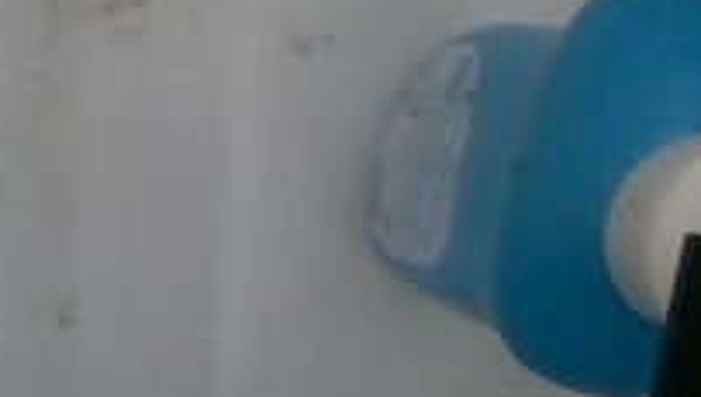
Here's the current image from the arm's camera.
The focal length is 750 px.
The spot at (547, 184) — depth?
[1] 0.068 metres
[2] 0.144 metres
[2]
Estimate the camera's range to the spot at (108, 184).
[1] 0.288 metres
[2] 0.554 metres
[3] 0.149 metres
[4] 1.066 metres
[1]
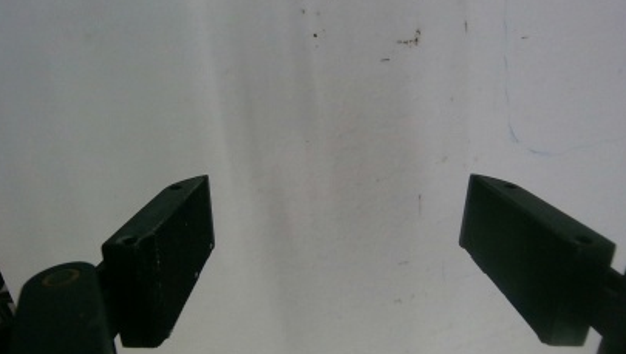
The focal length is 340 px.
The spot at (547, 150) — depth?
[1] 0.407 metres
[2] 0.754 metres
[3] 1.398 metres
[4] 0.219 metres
[4]
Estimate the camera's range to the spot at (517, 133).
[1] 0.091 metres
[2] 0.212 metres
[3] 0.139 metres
[2]
